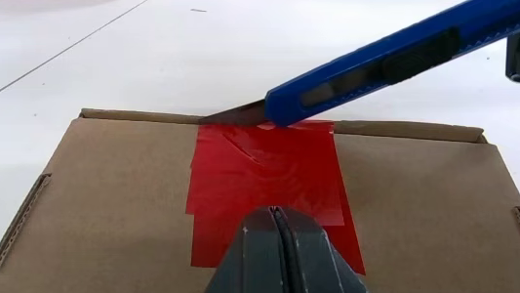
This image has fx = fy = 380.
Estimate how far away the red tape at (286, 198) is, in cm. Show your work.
Physical span: about 4.7 cm
Edge pixels: (186, 202), (346, 197)
Apparent span = sqrt((346 - 186)^2 + (202 - 197)^2) = 160 px
Distance = focal length * physical span / apparent span = 380 * 4.7 / 160 = 11.2 cm
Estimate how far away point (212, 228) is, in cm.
10.5
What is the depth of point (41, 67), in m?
0.250
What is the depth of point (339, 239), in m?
0.103
